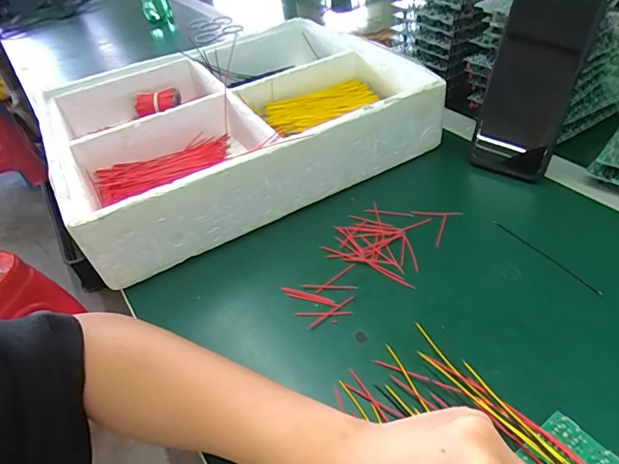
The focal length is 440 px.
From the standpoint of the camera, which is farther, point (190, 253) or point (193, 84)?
point (193, 84)

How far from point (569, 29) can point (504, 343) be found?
283 millimetres

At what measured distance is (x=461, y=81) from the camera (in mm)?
557

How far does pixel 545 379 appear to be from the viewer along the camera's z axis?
280mm

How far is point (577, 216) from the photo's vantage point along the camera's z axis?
39.1cm

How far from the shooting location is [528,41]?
0.402m

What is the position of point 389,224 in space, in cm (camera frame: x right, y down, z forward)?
(7.6, -0.7, 41.2)

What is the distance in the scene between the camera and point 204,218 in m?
0.399

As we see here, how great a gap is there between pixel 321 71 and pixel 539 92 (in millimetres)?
255

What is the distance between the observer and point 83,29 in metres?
1.296

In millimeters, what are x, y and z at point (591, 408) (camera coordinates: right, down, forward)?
(178, 112, 264)

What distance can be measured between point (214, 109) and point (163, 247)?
19.1 cm

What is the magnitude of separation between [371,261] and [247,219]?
126 mm

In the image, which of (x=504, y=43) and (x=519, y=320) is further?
(x=504, y=43)

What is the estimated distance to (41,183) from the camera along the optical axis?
224.2cm

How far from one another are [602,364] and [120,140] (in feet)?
1.610

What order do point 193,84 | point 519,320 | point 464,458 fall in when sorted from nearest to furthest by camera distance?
point 464,458, point 519,320, point 193,84

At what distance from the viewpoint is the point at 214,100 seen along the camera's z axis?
20.26 inches

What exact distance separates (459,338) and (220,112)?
35.9 cm

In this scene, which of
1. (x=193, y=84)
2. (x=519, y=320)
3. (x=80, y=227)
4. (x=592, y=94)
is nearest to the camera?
(x=519, y=320)

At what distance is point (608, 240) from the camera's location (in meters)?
0.362

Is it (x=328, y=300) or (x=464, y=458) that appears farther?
(x=328, y=300)

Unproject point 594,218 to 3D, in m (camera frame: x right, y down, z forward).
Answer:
(0.260, -0.012, 0.386)
